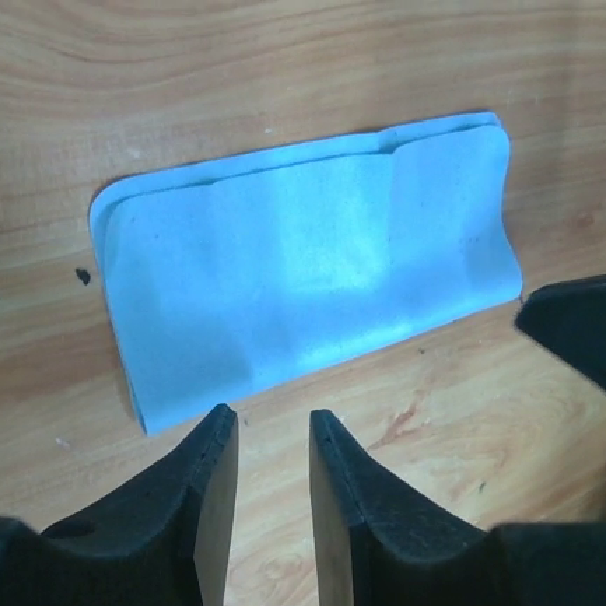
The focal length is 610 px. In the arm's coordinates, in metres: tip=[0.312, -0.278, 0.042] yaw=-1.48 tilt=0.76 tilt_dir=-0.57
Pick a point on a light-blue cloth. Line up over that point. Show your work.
Light-blue cloth: at (290, 255)
Spot straight below the gripper: (222, 381)
Offset right in the image ≈ 0.022 m
Offset up in the image ≈ 0.034 m
Image right, in the arm's axes = (cos(yaw), sin(yaw)) = (cos(-1.48), sin(-1.48)) = (0.091, -0.996)
Image up, in the arm's axes = (-sin(yaw), cos(yaw)) = (0.996, 0.091)
Move = offset right × image right + offset up × image up = 0.022 × (0.091, -0.996) + 0.034 × (0.996, 0.091) = (0.036, -0.019) m
New position = tip + move = (0.312, -0.278) + (0.036, -0.019) = (0.348, -0.297) m
Distance to move = √(0.036² + (-0.019)²) = 0.041 m
Lined up before moving (within 0.02 m)? 0.041 ≥ 0.02, so no
